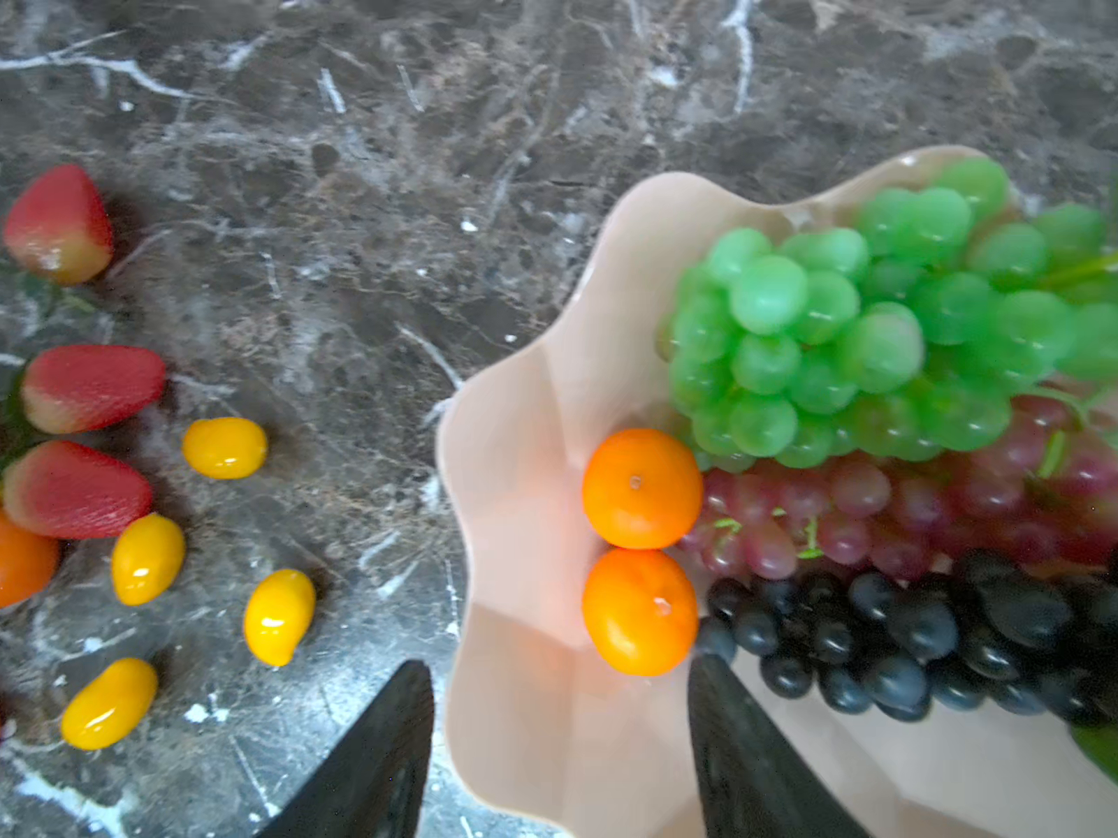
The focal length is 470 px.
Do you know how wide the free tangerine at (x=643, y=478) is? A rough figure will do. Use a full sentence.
The true width of the free tangerine at (x=643, y=478) is 43 mm.
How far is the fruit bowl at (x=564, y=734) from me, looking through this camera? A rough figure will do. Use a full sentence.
Along the camera's viewing axis, the fruit bowl at (x=564, y=734) is 164 mm out.
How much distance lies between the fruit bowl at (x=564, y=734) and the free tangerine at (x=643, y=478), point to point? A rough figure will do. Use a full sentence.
As the crow flies, the fruit bowl at (x=564, y=734) to the free tangerine at (x=643, y=478) is 88 mm.
